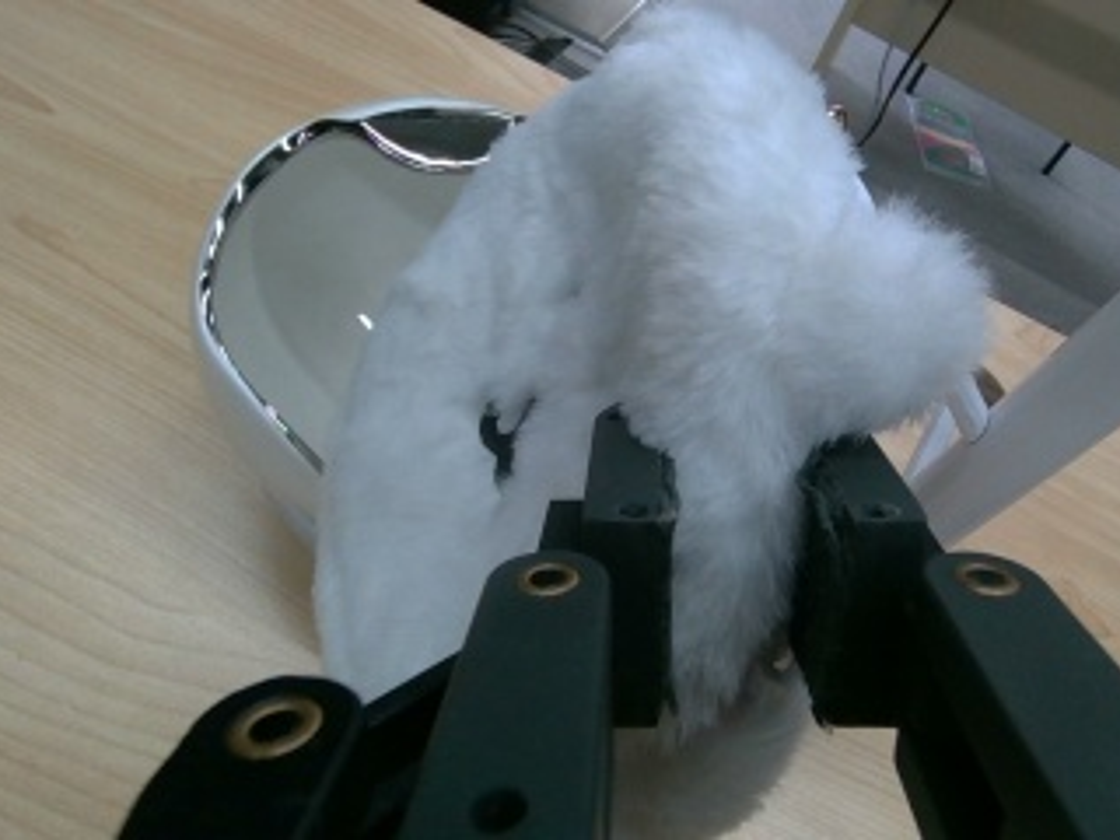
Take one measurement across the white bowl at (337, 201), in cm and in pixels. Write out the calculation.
Actual size ≈ 9.8 cm
Edges: (232, 439), (396, 102)
Size in pixels = sqrt((396 - 232)^2 + (439 - 102)^2) = 375 px
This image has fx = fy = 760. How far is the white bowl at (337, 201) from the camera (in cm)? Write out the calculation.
Depth = focal length * actual size / size in pixels = 760 * 9.8 / 375 = 19.9 cm
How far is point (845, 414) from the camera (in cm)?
9.3
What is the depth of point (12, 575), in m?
0.22
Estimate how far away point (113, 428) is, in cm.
25.4
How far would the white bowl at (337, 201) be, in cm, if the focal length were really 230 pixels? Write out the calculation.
Depth = focal length * actual size / size in pixels = 230 * 9.8 / 375 = 6.0 cm
